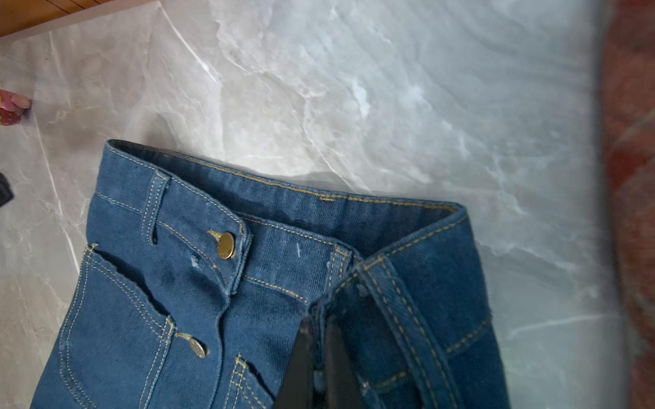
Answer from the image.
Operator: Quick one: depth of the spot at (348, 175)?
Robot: 6 in.
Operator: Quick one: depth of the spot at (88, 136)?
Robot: 10 in.
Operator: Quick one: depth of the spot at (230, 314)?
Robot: 6 in.
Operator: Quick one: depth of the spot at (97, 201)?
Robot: 8 in.
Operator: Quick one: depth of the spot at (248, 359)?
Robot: 6 in.
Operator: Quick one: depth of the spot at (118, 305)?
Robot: 8 in.
